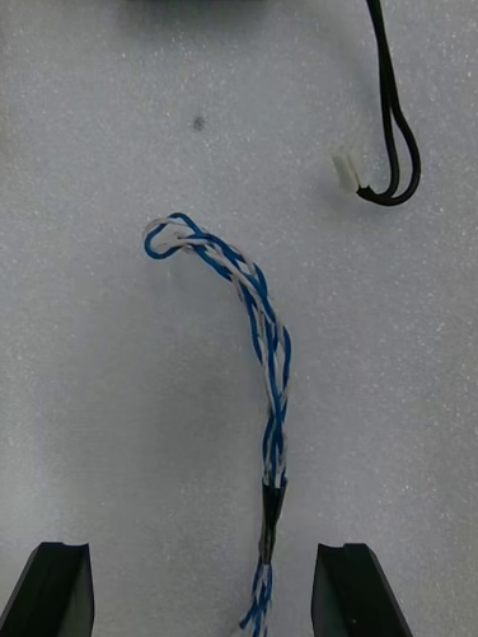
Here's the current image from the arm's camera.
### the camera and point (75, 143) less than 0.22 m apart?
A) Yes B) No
A

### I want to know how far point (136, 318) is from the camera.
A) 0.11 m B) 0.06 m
A

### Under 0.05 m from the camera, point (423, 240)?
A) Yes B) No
B

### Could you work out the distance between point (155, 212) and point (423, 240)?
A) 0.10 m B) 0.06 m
B

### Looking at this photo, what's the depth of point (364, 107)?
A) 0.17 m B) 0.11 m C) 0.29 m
B

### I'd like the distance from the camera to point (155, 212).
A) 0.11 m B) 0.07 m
A

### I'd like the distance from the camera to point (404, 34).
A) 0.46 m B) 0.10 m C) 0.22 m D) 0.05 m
B

